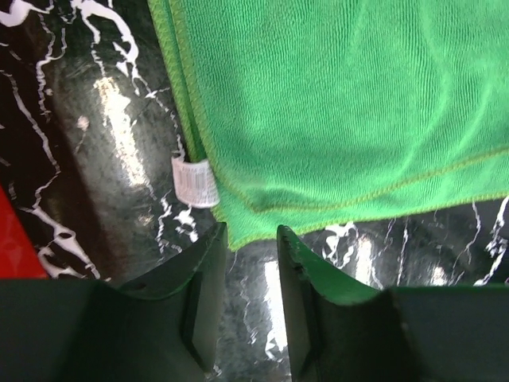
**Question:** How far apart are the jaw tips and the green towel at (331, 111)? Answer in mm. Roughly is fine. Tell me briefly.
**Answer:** 74 mm from the fingertips.

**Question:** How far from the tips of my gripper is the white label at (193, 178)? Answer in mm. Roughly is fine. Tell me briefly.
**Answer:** Estimated at 40 mm.

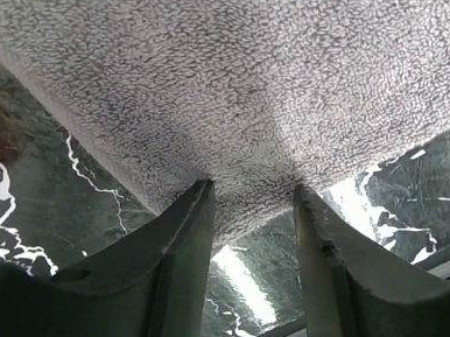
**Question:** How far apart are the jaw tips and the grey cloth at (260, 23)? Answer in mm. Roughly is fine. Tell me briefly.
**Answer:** 58 mm from the fingertips.

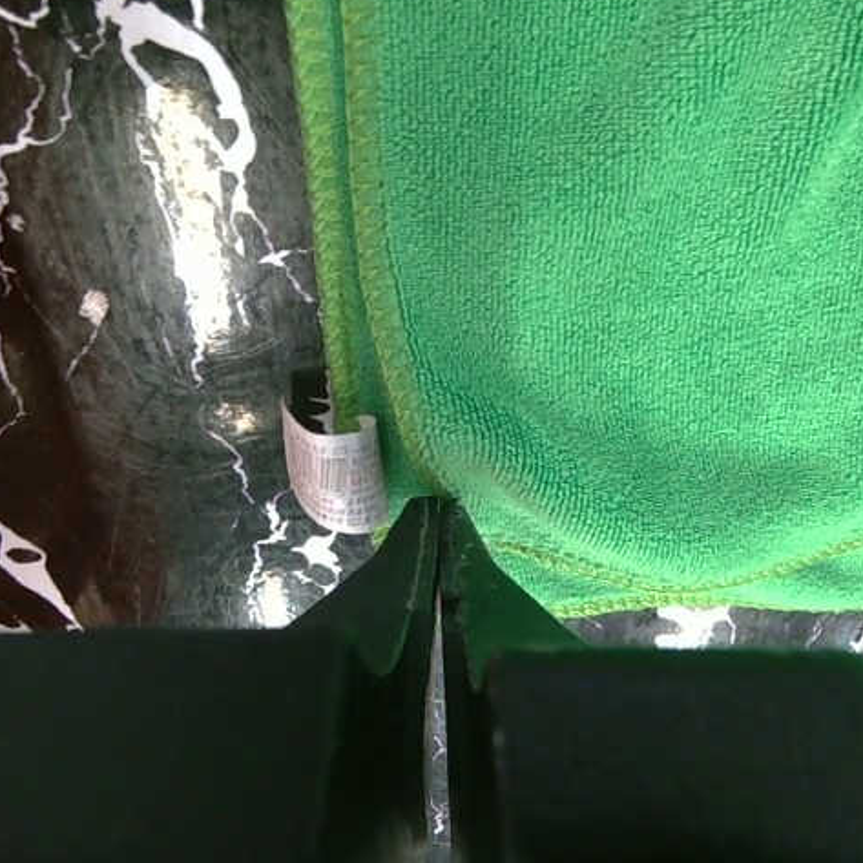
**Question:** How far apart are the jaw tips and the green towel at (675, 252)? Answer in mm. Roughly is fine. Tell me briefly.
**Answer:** 70 mm from the fingertips.

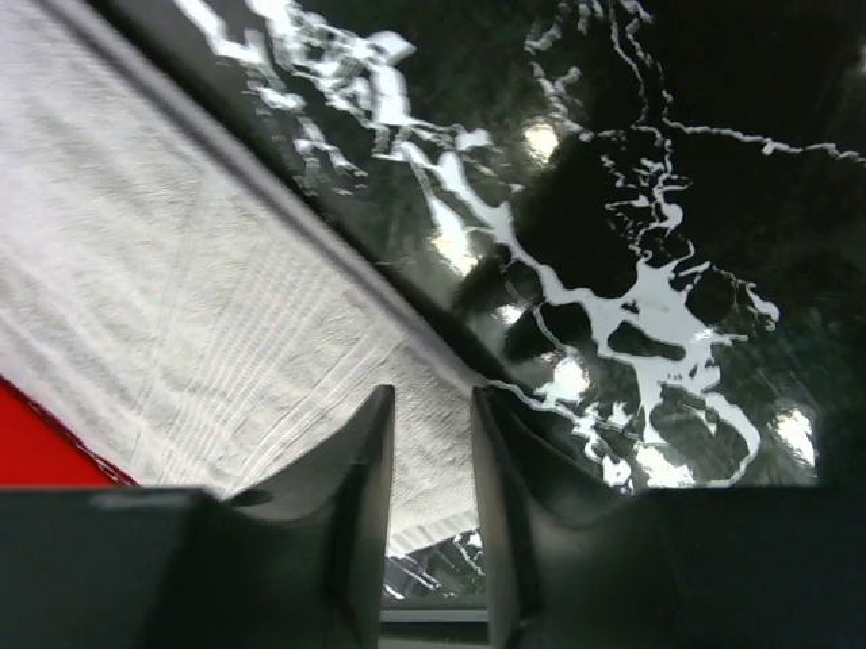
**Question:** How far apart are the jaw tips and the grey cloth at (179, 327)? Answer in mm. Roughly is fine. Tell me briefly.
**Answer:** 138 mm from the fingertips.

